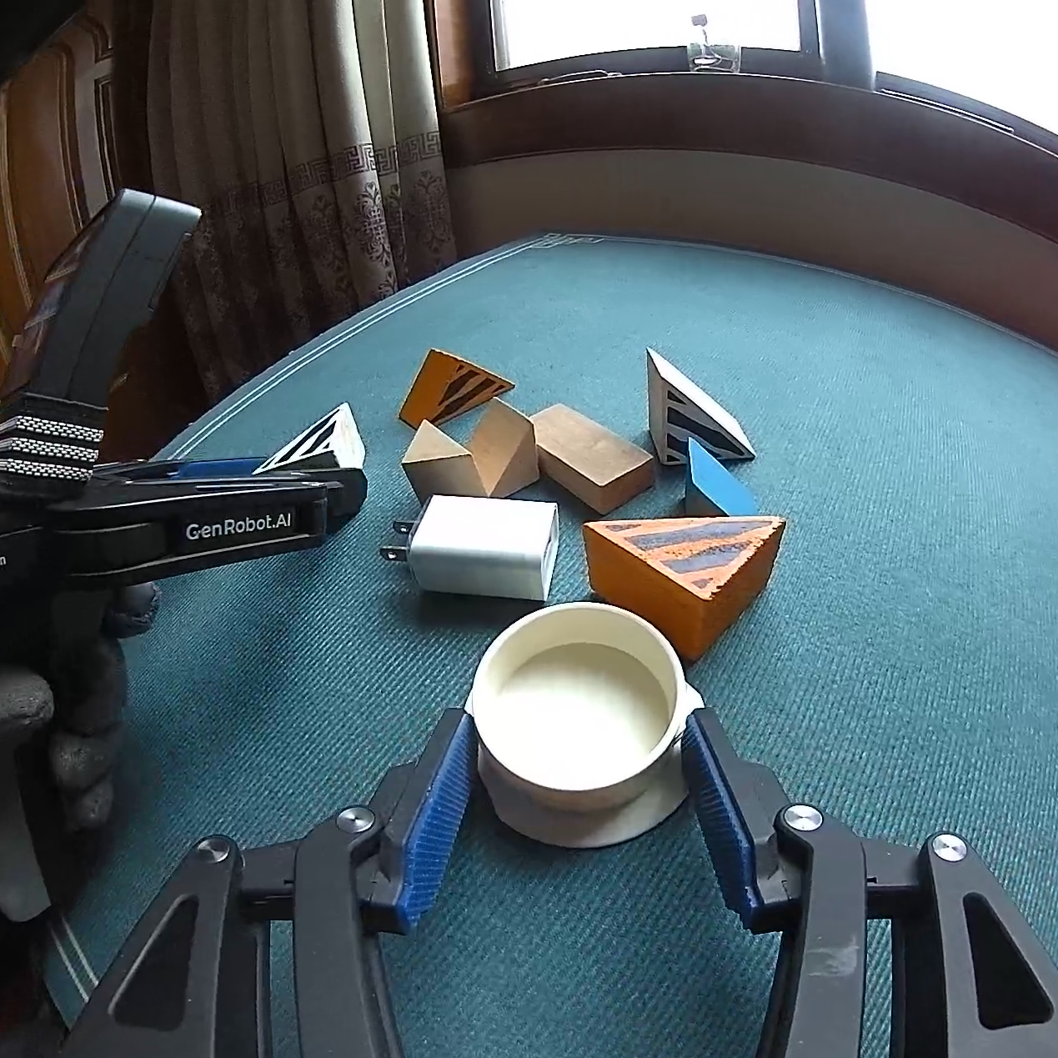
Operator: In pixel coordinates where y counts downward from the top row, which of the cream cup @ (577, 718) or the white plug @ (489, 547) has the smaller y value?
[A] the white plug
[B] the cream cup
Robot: A
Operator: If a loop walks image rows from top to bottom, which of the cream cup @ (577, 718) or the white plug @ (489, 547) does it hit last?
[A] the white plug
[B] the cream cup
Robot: B
